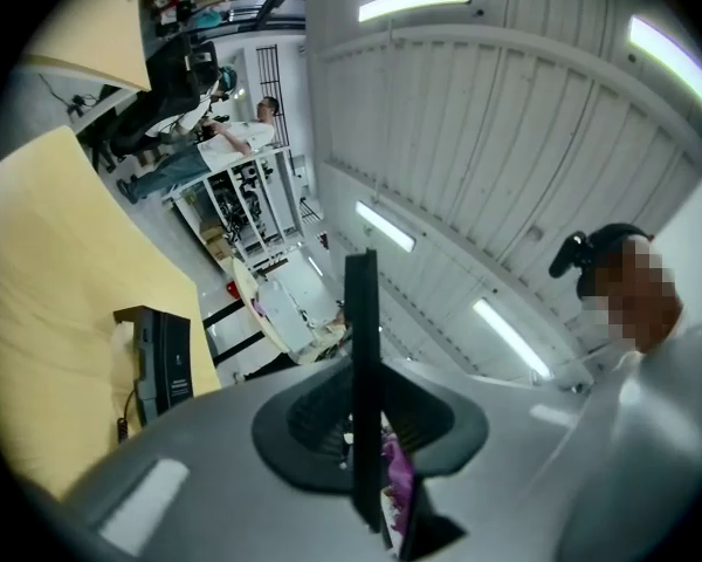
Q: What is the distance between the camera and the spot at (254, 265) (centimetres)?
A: Around 386.0 cm.
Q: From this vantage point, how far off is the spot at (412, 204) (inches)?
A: Around 83.5 in.
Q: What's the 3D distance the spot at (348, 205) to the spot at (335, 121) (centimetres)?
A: Around 162.0 cm.
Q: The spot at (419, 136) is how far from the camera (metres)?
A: Around 1.524 m.
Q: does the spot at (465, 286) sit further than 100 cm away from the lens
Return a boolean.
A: True
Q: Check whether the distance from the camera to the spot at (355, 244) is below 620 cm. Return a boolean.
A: True
